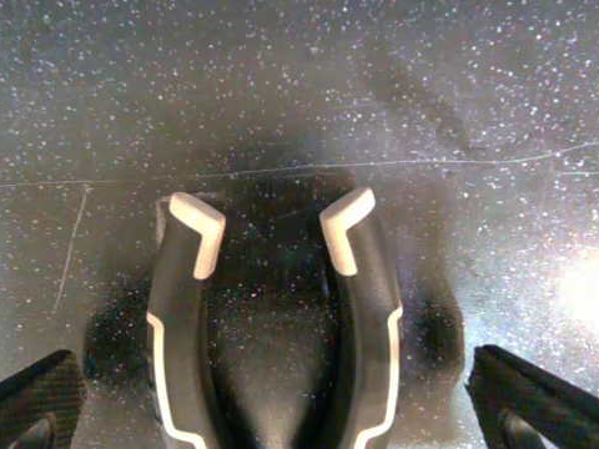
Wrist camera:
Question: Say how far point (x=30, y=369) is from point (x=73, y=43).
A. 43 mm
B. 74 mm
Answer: B.

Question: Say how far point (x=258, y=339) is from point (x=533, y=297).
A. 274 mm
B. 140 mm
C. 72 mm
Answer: C.

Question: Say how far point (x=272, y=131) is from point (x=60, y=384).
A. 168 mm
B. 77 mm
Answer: B.

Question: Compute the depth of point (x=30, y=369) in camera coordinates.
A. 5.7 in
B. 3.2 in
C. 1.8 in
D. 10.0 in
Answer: B.

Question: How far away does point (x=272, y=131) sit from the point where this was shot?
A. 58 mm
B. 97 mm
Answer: B.

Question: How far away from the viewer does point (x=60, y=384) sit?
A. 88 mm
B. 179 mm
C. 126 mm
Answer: A.

